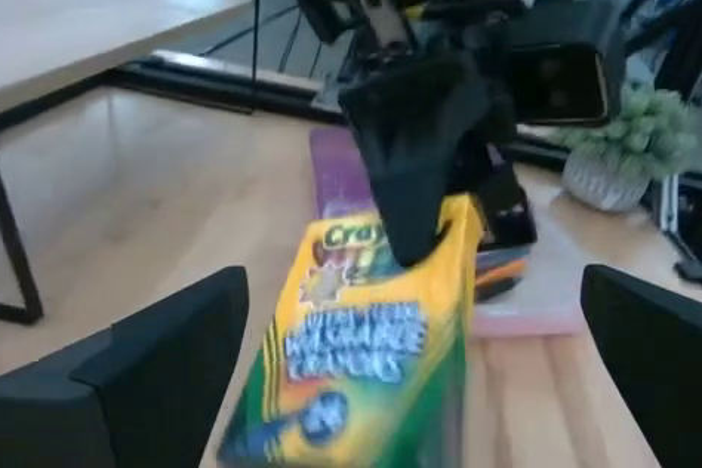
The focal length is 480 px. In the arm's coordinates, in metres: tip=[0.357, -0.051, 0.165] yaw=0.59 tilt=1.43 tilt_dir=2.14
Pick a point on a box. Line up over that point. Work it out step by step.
Box: at (363, 342)
Going straight down, the gripper lands at: (381, 419)
Offset right in the image ≈ -0.005 m
Offset up in the image ≈ 0.024 m
Image right, in the arm's axes = (cos(yaw), sin(yaw)) = (cos(0.59), sin(0.59)) = (0.831, 0.556)
Image up, in the arm's axes = (-sin(yaw), cos(yaw)) = (-0.556, 0.831)
Move = offset right × image right + offset up × image up = -0.005 × (0.831, 0.556) + 0.024 × (-0.556, 0.831) = (-0.017, 0.017) m
New position = tip + move = (0.357, -0.051) + (-0.017, 0.017) = (0.340, -0.034) m
Distance to move = √((-0.017)² + 0.017²) = 0.024 m
Lined up to begin with (within 0.02 m)? 0.024 ≥ 0.02, so no
